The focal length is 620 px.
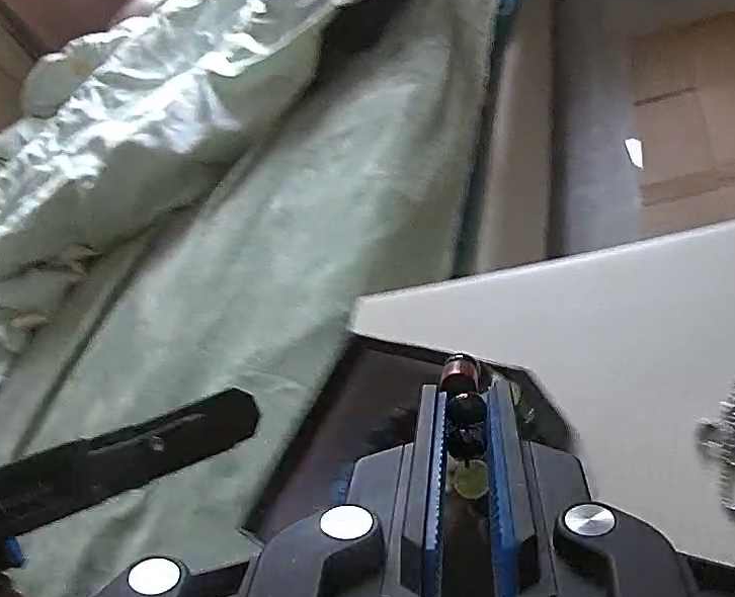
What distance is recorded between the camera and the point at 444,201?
58.0 cm

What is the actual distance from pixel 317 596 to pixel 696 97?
1141mm

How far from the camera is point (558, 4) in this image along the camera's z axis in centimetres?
143.1

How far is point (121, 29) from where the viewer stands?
4.363ft

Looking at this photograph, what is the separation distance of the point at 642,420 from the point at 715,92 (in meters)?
0.942

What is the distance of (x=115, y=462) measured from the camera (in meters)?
0.167

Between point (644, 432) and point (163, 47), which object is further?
point (163, 47)

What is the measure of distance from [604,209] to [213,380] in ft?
2.370

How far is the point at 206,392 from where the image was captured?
1.520 ft

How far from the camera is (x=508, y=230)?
2.338 ft

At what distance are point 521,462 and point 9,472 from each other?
127 millimetres

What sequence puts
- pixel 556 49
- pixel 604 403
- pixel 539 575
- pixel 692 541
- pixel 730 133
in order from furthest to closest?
pixel 556 49, pixel 730 133, pixel 604 403, pixel 692 541, pixel 539 575

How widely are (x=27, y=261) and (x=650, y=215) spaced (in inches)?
38.00

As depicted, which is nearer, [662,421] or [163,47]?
[662,421]

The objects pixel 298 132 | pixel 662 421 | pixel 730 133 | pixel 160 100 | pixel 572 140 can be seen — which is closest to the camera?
pixel 662 421

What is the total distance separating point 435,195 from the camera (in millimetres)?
569

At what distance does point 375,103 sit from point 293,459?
1.410 ft

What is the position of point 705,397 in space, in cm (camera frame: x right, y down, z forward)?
(14.4, 4.6, 24.0)

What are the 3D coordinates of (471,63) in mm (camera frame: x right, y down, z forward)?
(125, -294, 731)

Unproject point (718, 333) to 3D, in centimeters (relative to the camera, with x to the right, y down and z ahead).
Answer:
(15.9, 1.9, 25.2)

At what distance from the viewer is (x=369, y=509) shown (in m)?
0.091

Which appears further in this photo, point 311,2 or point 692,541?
point 311,2

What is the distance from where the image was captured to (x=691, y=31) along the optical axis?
107.1 cm
